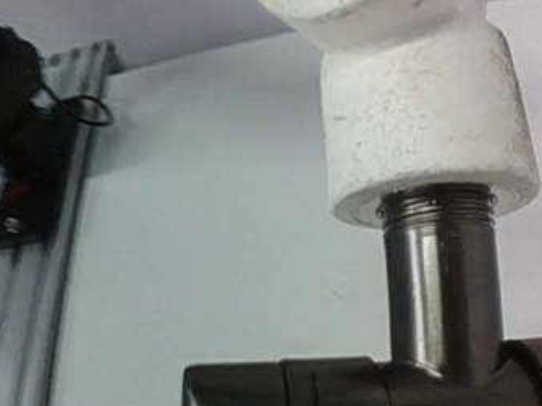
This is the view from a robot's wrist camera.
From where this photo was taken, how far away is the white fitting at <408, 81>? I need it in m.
0.084
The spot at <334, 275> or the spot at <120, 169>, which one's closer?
spot at <334, 275>
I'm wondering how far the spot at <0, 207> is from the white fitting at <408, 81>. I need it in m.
0.486
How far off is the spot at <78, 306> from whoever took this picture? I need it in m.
0.419
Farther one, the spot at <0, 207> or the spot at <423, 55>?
spot at <0, 207>
